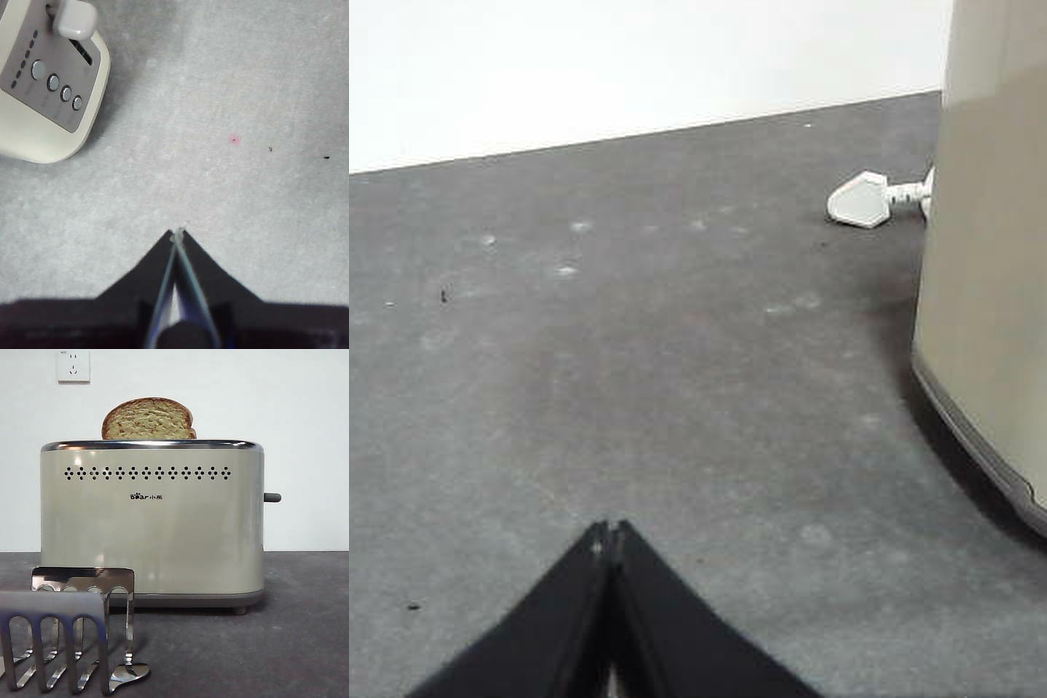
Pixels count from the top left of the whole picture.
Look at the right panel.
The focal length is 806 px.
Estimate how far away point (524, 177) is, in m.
0.647
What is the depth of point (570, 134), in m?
0.710
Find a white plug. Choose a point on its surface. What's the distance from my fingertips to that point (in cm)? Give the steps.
Where the fingertips would meet: at (609, 546), depth ≈ 13.3 cm
White plug: at (863, 196), depth ≈ 50.4 cm
Forward = object depth - fingertip depth = 50.4 - 13.3 = 37.1 cm
Right of the fingertips ≈ 15.8 cm
Down from the fingertips ≈ -14.3 cm
Distance = √(forward² + right² + down²) = √(37.1² + 15.8² + (-14.3)²) = 42.8 cm
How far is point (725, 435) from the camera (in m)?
0.347
